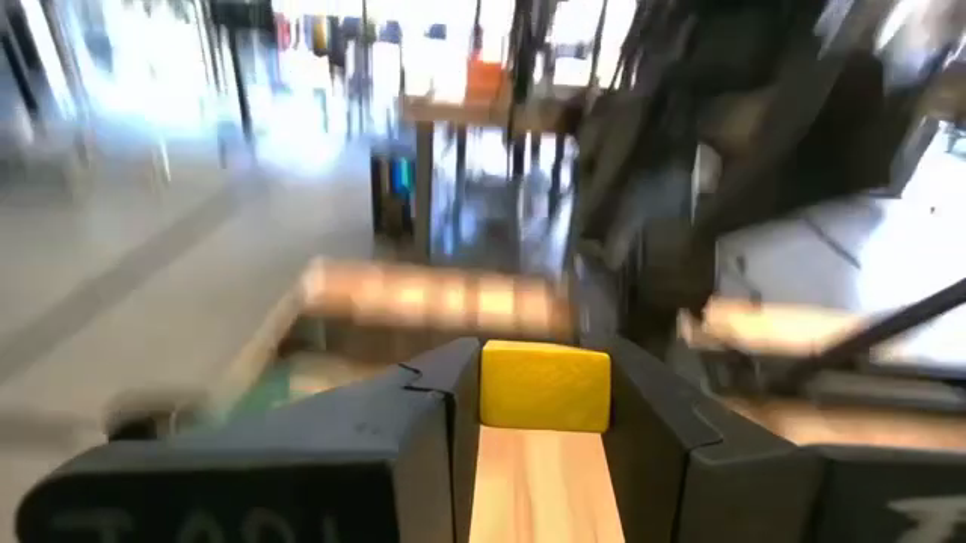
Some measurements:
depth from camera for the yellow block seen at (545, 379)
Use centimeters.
8.8cm
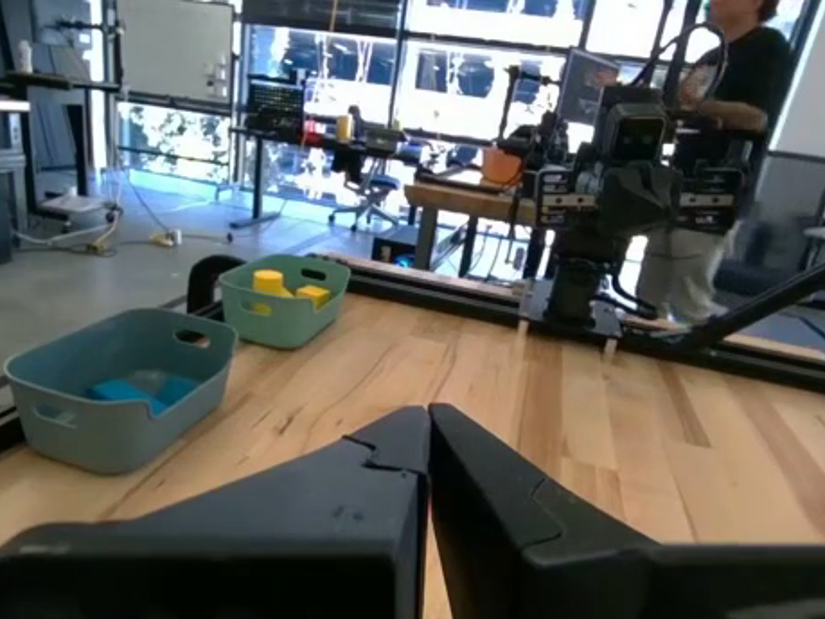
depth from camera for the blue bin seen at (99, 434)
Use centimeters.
35.3cm
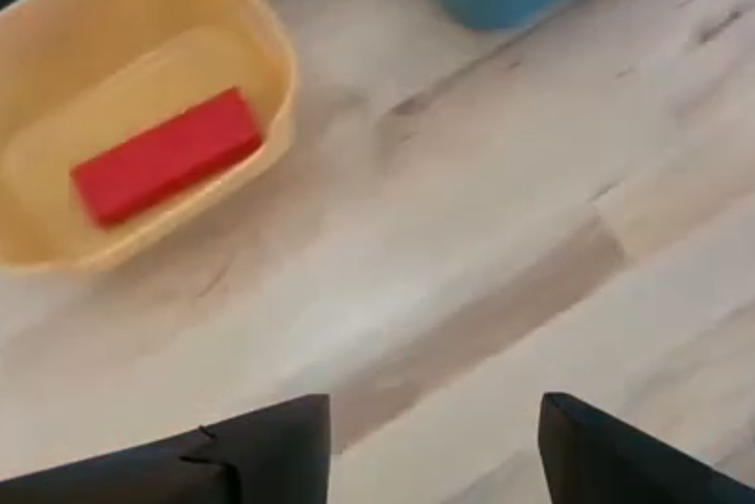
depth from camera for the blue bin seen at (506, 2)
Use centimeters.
28.6cm
